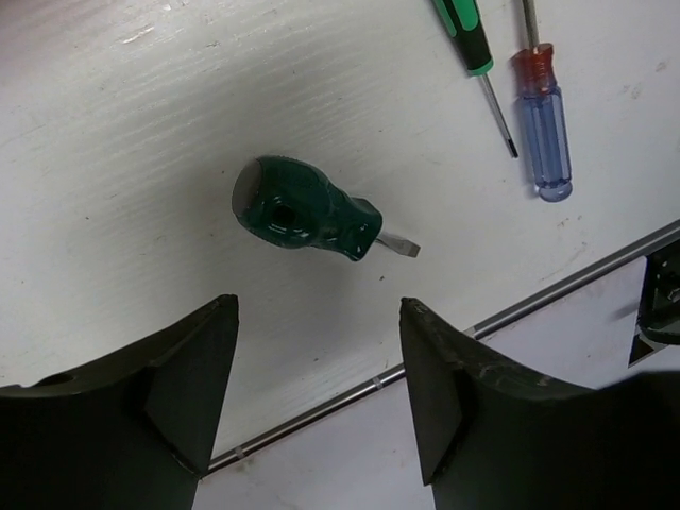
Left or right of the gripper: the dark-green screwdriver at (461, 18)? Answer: right
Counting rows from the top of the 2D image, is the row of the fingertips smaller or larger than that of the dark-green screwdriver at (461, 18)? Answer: larger
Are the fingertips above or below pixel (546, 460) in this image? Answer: above
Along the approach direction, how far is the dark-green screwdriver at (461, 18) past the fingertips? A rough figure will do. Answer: around 86 millimetres
